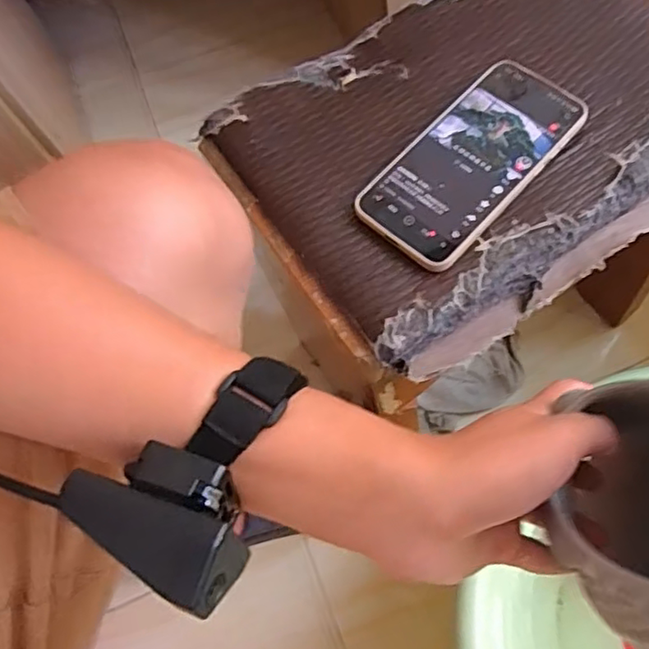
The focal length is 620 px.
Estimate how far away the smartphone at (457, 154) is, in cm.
41.9
